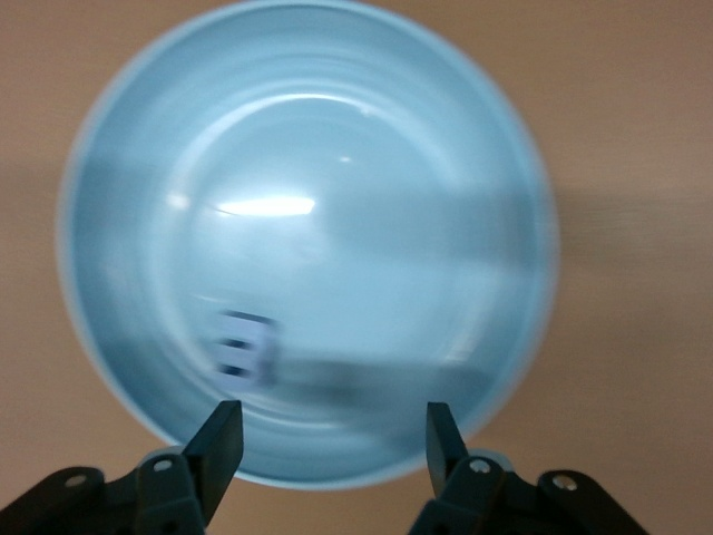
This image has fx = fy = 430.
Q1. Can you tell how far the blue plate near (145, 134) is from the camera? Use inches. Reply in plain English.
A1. The blue plate near (145, 134) appears at a camera distance of 7.1 inches.

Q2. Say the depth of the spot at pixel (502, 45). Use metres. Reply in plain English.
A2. The distance between the lens and the spot at pixel (502, 45) is 0.180 metres.

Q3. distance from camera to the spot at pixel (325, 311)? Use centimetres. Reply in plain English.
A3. From the lens, the spot at pixel (325, 311) is about 19.7 centimetres away.

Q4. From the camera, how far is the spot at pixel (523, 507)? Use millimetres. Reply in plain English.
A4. The spot at pixel (523, 507) has a depth from the camera of 103 millimetres.

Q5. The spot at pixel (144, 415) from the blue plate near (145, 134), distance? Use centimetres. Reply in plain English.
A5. In the real scene, the spot at pixel (144, 415) and the blue plate near (145, 134) are separated by 12.1 centimetres, point to point.

